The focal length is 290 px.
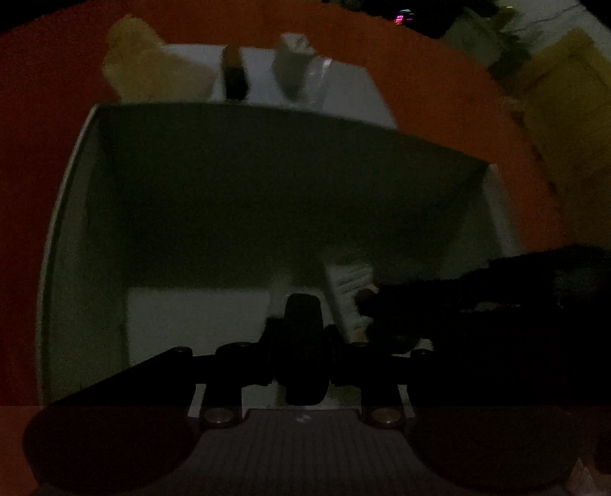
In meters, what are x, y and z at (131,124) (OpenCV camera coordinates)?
(-0.107, -0.090, 0.145)

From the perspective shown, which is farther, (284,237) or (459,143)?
(459,143)

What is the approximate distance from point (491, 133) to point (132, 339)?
73.0 centimetres

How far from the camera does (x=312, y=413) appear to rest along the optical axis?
6.1cm

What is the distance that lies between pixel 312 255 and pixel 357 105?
218 mm

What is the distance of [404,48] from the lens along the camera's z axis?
50.7cm

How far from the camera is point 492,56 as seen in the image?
0.651 m

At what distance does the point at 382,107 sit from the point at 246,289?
30.6cm

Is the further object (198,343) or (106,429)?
(198,343)

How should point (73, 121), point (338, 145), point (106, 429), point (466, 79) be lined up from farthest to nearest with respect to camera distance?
point (466, 79) → point (73, 121) → point (338, 145) → point (106, 429)

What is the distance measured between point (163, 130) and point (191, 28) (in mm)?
398

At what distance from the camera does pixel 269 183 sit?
0.227m

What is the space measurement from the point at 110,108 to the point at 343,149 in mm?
164

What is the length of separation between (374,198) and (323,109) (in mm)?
135

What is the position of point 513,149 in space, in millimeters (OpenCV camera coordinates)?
(517, -273, 500)

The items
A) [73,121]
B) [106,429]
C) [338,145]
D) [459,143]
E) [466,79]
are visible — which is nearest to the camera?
[106,429]

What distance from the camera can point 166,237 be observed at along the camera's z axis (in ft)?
0.750

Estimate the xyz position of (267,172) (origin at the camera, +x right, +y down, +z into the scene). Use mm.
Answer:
(-23, -71, 213)

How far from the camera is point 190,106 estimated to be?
145mm

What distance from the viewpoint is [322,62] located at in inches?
13.54

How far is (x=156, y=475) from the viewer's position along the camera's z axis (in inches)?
1.44

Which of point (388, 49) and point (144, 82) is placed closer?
point (144, 82)

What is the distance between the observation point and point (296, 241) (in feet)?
0.845
